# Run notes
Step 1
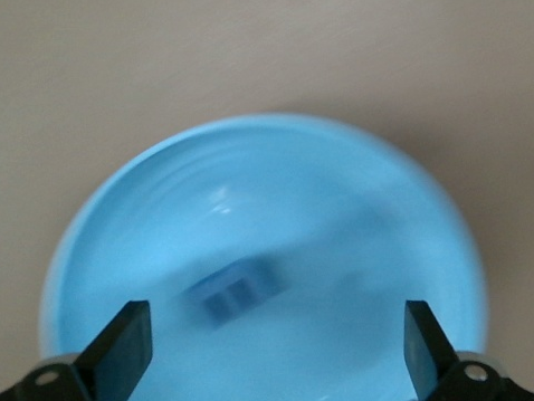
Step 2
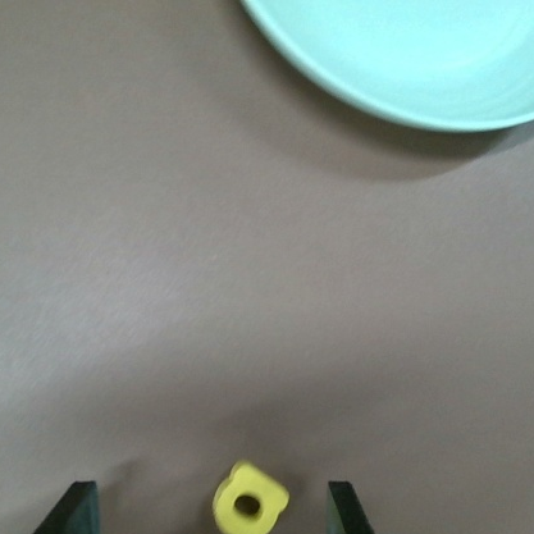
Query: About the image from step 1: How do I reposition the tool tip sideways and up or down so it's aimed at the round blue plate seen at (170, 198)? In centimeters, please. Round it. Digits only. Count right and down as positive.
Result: -5, -3
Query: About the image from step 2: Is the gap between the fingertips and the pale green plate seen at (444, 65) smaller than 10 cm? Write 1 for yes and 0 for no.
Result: 0
